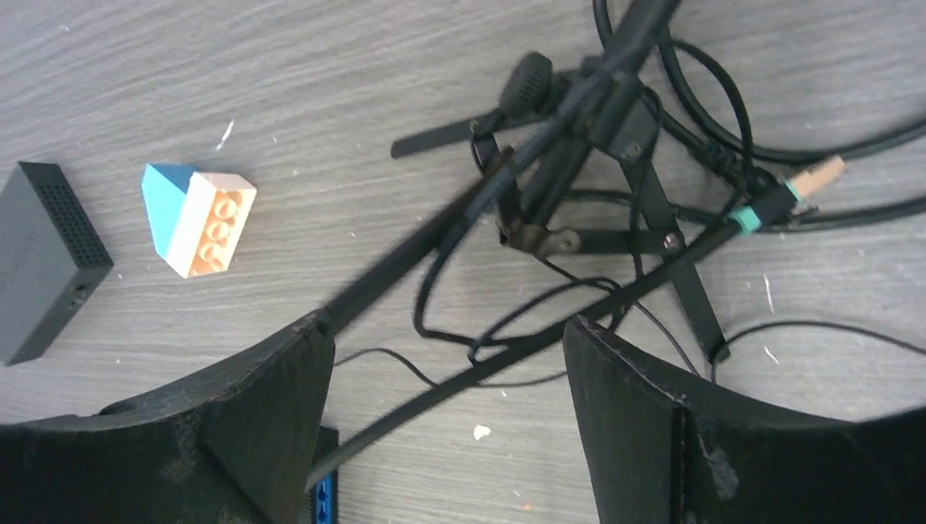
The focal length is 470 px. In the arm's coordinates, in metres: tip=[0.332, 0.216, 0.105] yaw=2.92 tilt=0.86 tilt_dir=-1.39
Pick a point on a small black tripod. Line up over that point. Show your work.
Small black tripod: pixel (535, 90)
Where the gripper would land: (529, 287)
Offset right in the picture: about 0.022 m
Offset up in the picture: about 0.074 m
Picture right, in the arm's axes = (cos(yaw), sin(yaw)) = (cos(2.92), sin(2.92)) = (-0.976, 0.220)
Picture up, in the arm's axes = (-sin(yaw), cos(yaw)) = (-0.220, -0.976)
Move = offset right * picture right + offset up * picture up = 0.022 * (-0.976, 0.220) + 0.074 * (-0.220, -0.976) = (-0.038, -0.067) m
New position = tip + move = (0.332, 0.216) + (-0.038, -0.067) = (0.294, 0.149) m
Distance to move = sqrt((-0.038)^2 + (-0.067)^2) = 0.077 m
Lined up to begin with (within 0.02 m)? 0.077 >= 0.02, so no
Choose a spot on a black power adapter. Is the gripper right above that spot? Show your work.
Black power adapter: pixel (56, 262)
Where the gripper would land: (529, 287)
Offset right in the picture: about -0.356 m
Offset up in the picture: about 0.002 m
Picture right, in the arm's axes = (cos(yaw), sin(yaw)) = (cos(2.92), sin(2.92)) = (-0.976, 0.220)
Picture up, in the arm's axes = (-sin(yaw), cos(yaw)) = (-0.220, -0.976)
Move = offset right * picture right + offset up * picture up = -0.356 * (-0.976, 0.220) + 0.002 * (-0.220, -0.976) = (0.347, -0.080) m
New position = tip + move = (0.332, 0.216) + (0.347, -0.080) = (0.679, 0.136) m
Distance to move = sqrt(0.347^2 + (-0.080)^2) = 0.356 m
Lined up (within 0.02 m)? 0.356 >= 0.02, so no
